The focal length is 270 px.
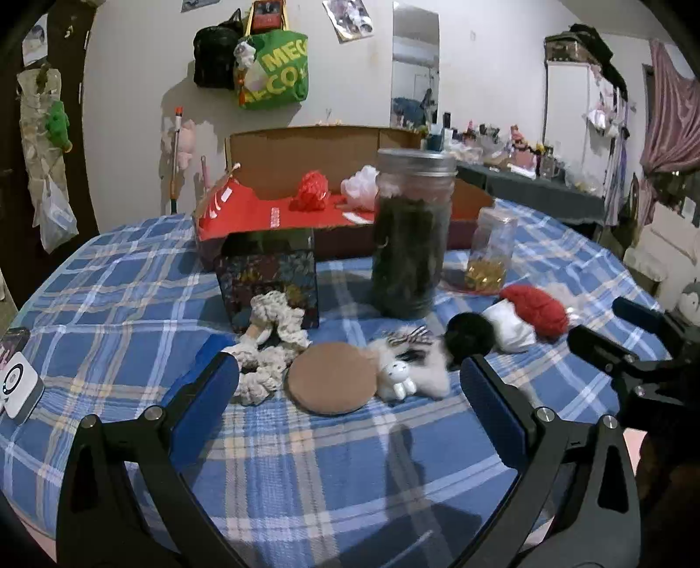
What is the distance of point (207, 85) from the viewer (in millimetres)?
850

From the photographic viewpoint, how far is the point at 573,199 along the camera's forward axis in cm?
97.3

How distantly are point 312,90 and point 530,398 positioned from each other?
1394mm

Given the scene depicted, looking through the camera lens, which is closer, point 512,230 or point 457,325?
point 457,325

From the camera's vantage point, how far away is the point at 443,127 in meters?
1.287

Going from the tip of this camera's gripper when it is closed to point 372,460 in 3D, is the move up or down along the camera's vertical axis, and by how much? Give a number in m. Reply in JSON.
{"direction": "down", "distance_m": 0.057}

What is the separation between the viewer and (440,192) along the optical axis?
0.531 ft

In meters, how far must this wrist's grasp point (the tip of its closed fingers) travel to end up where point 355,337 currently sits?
0.064

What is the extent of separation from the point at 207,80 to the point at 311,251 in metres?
1.218

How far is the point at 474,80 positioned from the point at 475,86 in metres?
0.042

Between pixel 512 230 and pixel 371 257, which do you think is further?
pixel 371 257

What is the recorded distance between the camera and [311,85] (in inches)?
41.55

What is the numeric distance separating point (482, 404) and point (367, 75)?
1.470m

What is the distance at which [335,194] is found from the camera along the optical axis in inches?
20.00

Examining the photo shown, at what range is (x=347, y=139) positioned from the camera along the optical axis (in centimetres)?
45.6

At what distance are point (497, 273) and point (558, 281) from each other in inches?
4.38

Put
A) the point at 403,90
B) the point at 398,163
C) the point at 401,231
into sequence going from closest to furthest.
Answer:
the point at 398,163, the point at 401,231, the point at 403,90

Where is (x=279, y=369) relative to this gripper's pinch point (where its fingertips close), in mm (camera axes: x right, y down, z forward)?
(-39, 18, 18)

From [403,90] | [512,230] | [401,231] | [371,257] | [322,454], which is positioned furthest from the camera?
[403,90]

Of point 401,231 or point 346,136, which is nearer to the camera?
point 401,231

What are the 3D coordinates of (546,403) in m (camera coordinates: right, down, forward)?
(0.134, 0.084, 0.130)

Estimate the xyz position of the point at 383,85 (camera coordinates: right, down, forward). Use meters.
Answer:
(0.186, -0.998, 1.129)

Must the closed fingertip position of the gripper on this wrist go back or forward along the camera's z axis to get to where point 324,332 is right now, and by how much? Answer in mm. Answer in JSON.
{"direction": "forward", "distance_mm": 66}

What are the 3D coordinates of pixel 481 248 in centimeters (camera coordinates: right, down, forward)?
(12.5, -2.8, 22.9)

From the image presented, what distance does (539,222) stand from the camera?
1.452 ft

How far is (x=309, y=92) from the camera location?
1072mm

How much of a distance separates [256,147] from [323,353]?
41.1 centimetres
